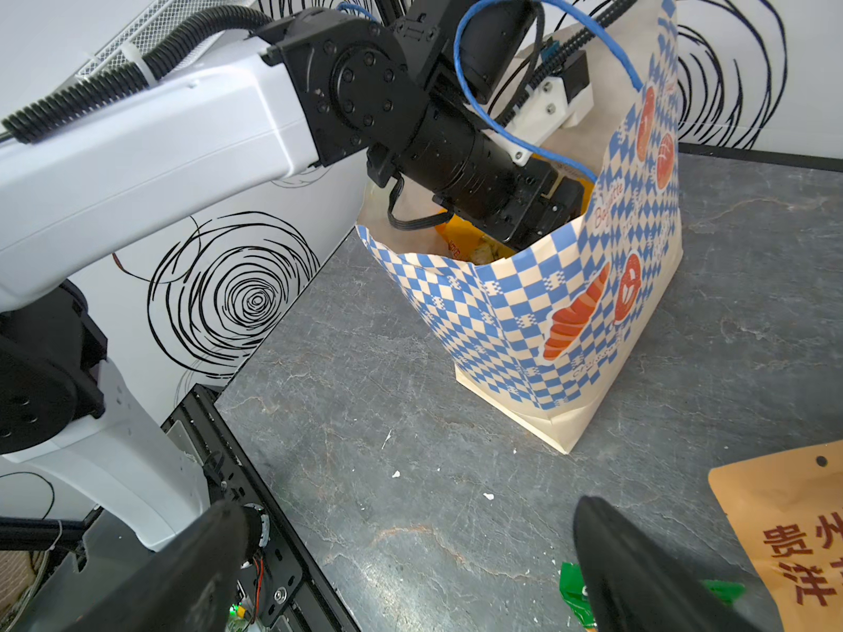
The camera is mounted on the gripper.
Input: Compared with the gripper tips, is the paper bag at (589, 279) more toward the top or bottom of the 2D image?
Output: Top
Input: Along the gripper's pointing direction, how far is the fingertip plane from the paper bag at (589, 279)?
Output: 14.2 cm
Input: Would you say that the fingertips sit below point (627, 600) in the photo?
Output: No
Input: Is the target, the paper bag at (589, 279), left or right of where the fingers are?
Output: Right
